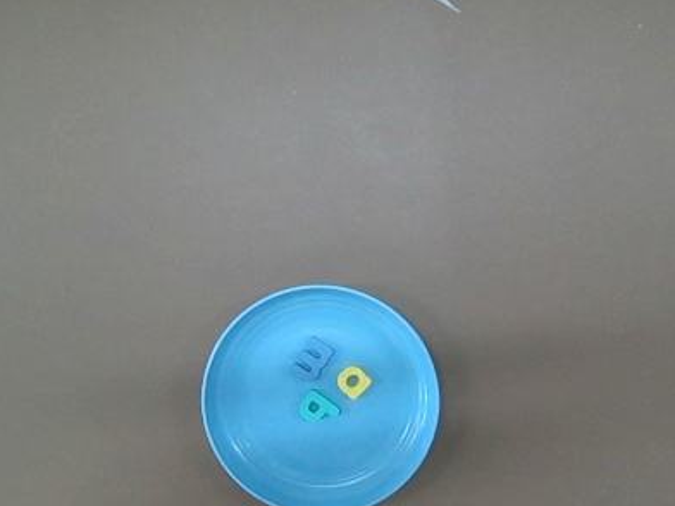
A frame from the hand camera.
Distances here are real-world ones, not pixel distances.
Straight-line distance, the point at (135, 308) to the point at (396, 479): 26.5 centimeters.
The depth of the point at (262, 111) is 56.4 centimeters.
The point at (135, 308) is at a depth of 57.1 centimeters.
